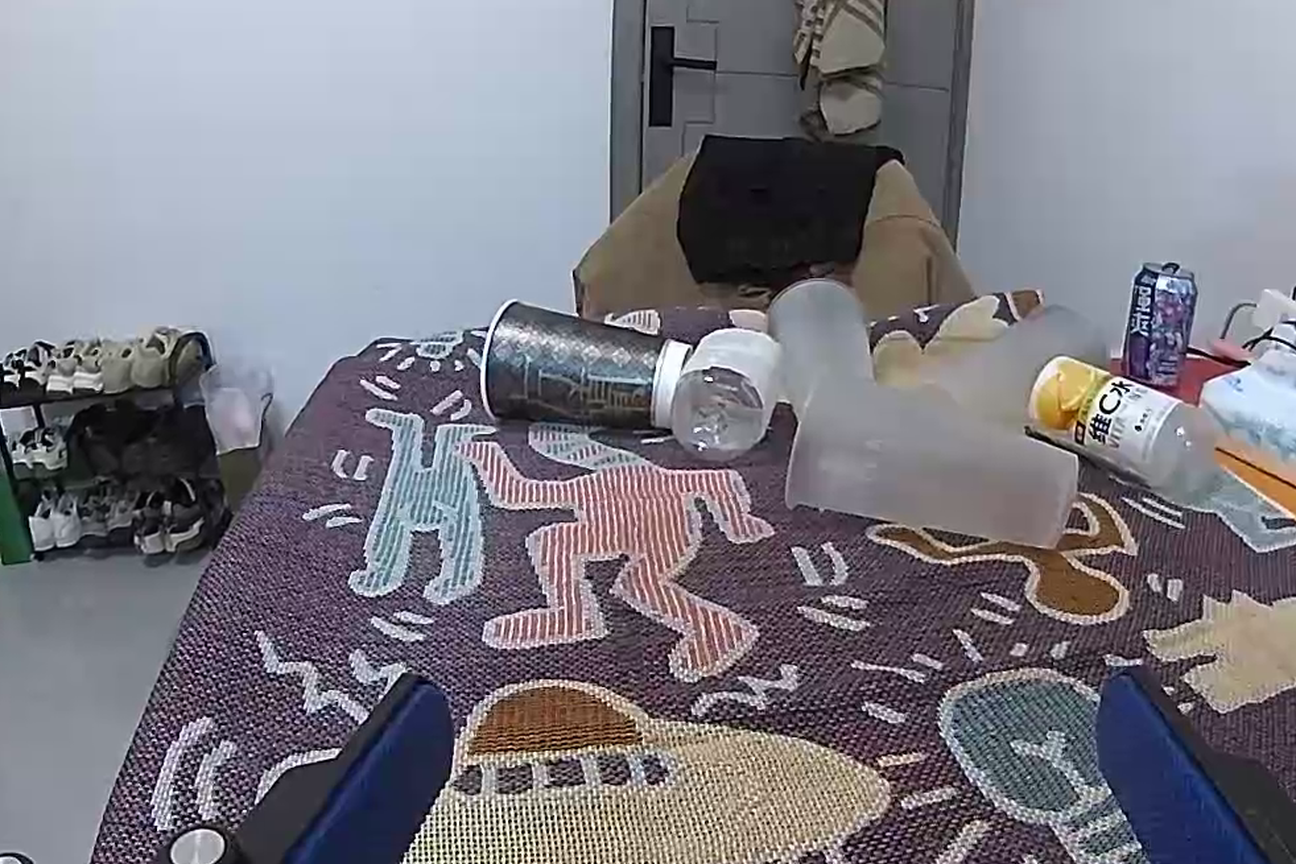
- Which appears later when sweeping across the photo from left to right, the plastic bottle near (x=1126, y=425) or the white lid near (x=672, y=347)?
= the plastic bottle
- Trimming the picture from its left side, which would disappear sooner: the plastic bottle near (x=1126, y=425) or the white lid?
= the white lid
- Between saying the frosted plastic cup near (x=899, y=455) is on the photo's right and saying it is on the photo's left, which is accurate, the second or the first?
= the first
